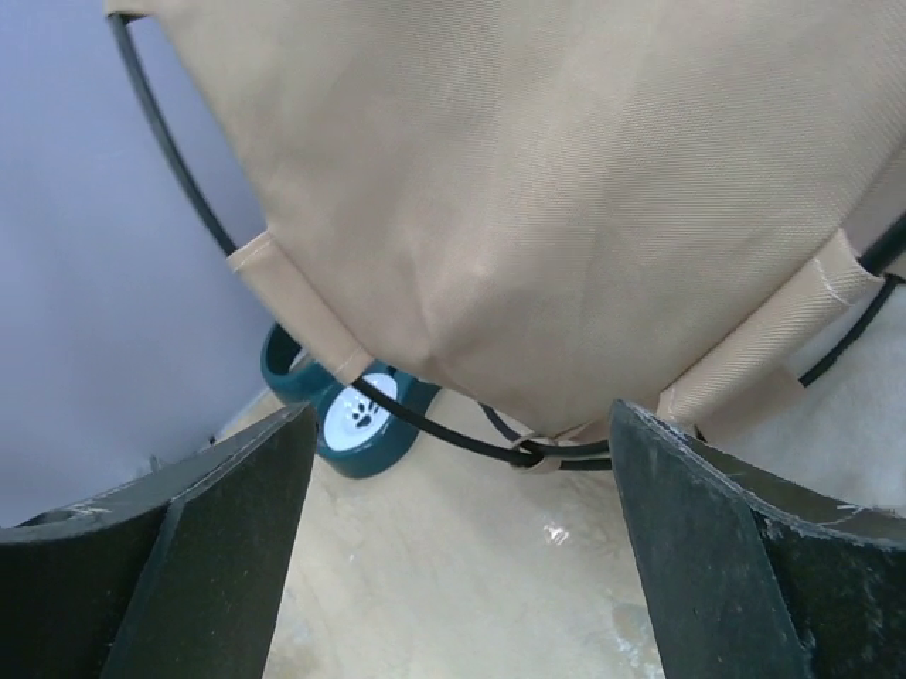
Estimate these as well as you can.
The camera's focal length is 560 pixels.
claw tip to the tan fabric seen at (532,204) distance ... 7.5 cm
